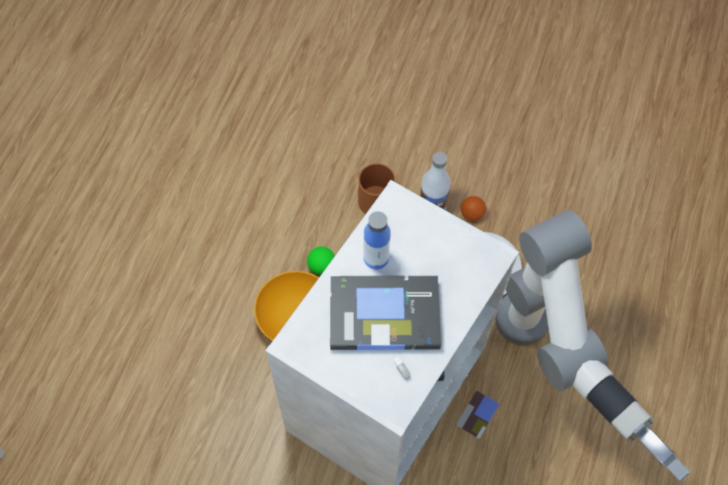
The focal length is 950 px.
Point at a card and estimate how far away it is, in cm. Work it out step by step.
Position in the image: (478, 414)
Endpoints: (467, 431), (487, 397)
Apparent size = √((487 − 467)² + (431 − 397)²) = 39 px
True size ≈ 8.2 cm
Depth = focal length × true size ÷ apparent size = 950 × 8.2 ÷ 39 = 199.7 cm
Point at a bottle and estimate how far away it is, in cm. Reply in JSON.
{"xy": [376, 241], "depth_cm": 146.8}
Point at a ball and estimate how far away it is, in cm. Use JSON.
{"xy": [319, 259], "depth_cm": 201.7}
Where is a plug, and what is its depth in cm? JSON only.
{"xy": [402, 368], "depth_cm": 147.1}
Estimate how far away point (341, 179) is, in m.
2.175
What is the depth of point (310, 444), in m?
1.883
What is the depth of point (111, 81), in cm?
229.1
